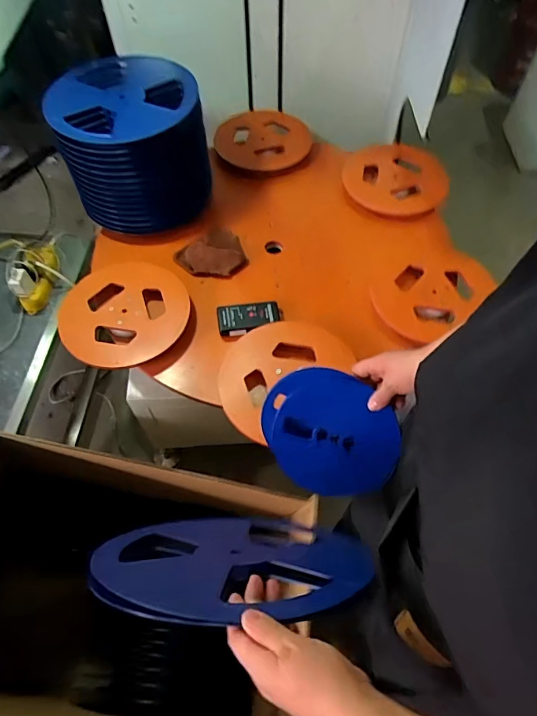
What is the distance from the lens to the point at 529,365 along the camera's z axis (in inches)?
10.52

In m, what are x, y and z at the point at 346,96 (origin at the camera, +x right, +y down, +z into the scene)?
(0.221, -0.741, 1.312)

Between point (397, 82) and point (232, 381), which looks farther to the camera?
point (397, 82)

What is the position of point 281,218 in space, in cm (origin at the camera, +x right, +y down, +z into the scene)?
(3.1, -33.4, 110.7)

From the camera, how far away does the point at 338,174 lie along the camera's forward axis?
1205mm

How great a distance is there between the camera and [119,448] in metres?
1.317

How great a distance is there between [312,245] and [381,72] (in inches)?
22.05

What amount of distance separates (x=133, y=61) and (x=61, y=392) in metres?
0.882

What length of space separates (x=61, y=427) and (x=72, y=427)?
0.033 metres

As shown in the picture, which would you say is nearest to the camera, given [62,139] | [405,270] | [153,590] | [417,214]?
[153,590]

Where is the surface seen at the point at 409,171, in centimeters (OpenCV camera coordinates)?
(35.2, -46.6, 115.4)

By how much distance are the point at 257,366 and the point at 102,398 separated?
65.1 centimetres

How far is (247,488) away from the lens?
778 mm

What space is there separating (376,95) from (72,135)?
0.879 metres

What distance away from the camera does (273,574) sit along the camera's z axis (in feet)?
1.677

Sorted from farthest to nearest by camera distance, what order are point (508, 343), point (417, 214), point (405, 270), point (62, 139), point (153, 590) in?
point (417, 214)
point (405, 270)
point (62, 139)
point (153, 590)
point (508, 343)

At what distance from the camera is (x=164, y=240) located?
1090 millimetres

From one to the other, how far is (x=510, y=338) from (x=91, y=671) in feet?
3.217

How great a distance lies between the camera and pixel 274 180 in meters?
1.154

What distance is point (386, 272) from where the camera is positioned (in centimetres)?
101.6

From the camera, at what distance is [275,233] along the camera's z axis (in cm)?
109.5

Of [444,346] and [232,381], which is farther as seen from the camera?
[232,381]

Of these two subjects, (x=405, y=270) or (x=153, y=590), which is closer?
(x=153, y=590)
